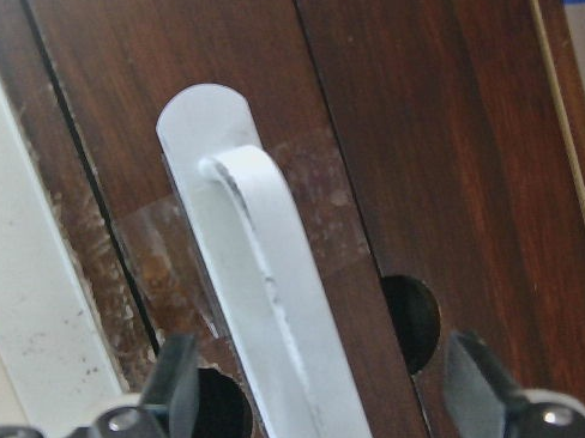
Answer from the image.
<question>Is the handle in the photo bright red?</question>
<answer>No, it's white.</answer>
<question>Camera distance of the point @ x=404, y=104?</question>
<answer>19.9 centimetres</answer>
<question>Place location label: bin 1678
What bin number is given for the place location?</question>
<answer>1678</answer>
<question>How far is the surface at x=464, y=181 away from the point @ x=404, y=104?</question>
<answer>3.8 centimetres</answer>
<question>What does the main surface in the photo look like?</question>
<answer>Dark reddish-brown wood panels</answer>
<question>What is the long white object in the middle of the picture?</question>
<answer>A handle</answer>
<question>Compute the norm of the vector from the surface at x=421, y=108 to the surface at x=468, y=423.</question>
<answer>11.2 centimetres</answer>
